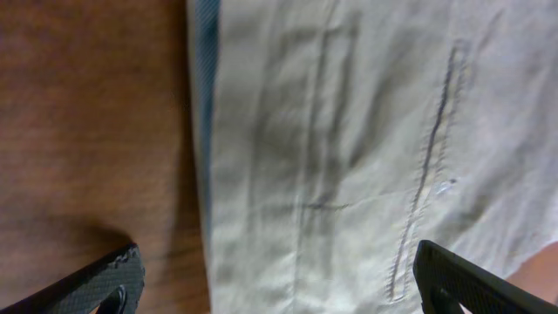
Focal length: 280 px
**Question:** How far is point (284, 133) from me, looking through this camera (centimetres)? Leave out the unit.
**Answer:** 11.4

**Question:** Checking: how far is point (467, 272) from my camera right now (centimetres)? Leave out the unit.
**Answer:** 7.0

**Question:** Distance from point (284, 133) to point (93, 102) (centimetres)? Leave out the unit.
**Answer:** 6.5

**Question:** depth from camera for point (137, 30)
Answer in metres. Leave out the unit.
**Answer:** 0.085

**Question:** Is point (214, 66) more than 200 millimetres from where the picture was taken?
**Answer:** Nope

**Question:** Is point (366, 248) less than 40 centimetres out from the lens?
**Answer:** Yep

